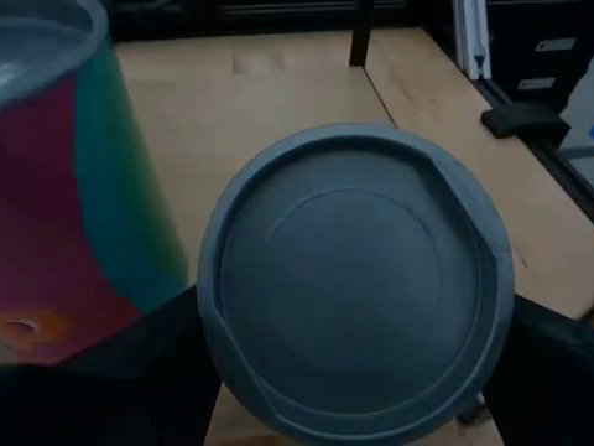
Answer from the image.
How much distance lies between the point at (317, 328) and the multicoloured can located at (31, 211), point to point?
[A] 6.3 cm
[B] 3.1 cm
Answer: A
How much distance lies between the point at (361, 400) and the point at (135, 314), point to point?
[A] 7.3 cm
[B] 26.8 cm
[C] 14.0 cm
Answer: A
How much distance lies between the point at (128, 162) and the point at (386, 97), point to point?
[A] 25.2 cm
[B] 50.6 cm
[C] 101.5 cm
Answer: A
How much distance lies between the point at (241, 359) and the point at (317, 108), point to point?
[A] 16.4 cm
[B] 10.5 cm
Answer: A
